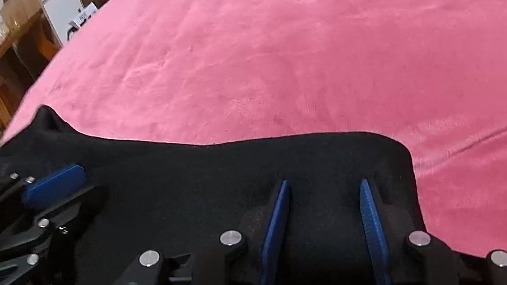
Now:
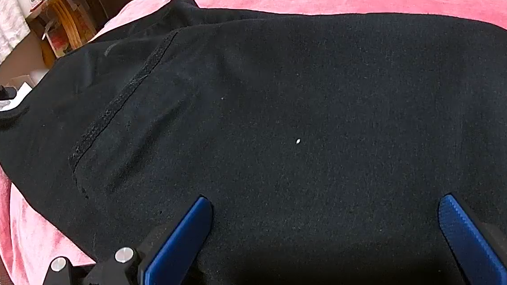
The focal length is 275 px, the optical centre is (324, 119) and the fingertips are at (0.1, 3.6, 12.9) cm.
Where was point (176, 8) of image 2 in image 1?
[37, 134]
